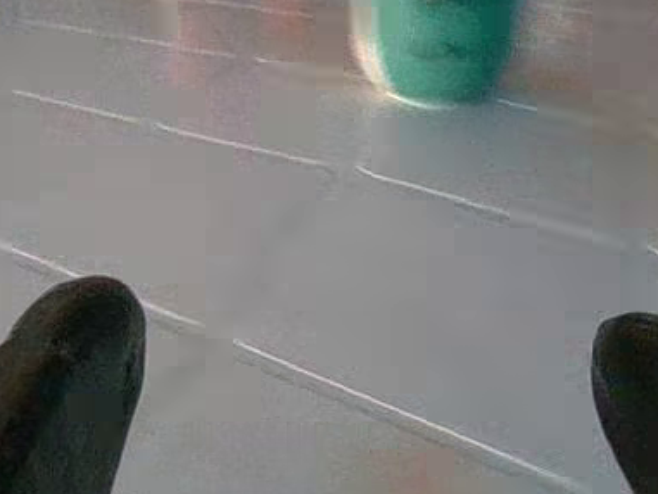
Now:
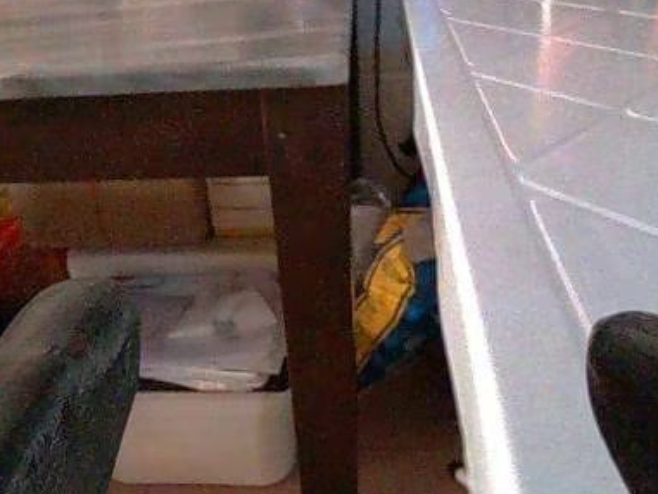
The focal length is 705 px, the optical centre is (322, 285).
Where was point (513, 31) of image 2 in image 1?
[85, 33]
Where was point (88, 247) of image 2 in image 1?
out of view
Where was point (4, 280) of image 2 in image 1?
out of view
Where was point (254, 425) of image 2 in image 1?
out of view
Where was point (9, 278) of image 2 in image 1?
out of view
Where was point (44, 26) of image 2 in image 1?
out of view
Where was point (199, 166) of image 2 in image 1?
out of view
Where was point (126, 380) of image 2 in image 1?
on the gripper
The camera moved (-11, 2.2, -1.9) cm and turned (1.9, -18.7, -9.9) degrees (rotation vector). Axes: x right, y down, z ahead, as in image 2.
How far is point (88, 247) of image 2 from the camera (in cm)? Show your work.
Same point in image 1: out of view, so can't triangulate
Depth by eye ≈ 111.8 cm
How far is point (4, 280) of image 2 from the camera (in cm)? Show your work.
Same point in image 1: out of view, so can't triangulate
Depth by eye ≈ 116.3 cm
